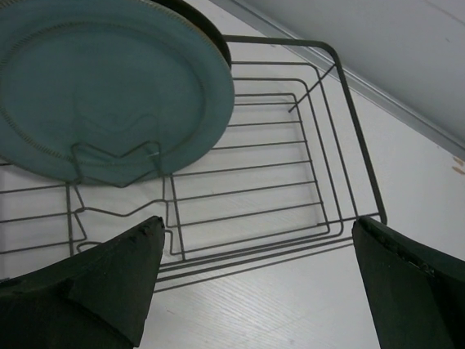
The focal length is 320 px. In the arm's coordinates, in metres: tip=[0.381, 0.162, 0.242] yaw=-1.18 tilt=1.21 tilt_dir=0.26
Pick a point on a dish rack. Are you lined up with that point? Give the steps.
Dish rack: pixel (274, 187)
Going straight down, the gripper lands at: (192, 264)
Offset right in the picture ≈ 0.103 m
Offset up in the picture ≈ 0.101 m
Picture right, in the arm's axes = (cos(yaw), sin(yaw)) = (cos(-1.18), sin(-1.18)) = (0.381, -0.925)
Picture up, in the arm's axes = (-sin(yaw), cos(yaw)) = (0.925, 0.381)
Move = offset right × picture right + offset up × picture up = 0.103 × (0.381, -0.925) + 0.101 × (0.925, 0.381) = (0.133, -0.057) m
Target = tip + move = (0.381, 0.162) + (0.133, -0.057) = (0.514, 0.105) m
Distance to move = √(0.133² + (-0.057)²) = 0.145 m
Lined up (within 0.02 m)? 0.145 ≥ 0.02, so no
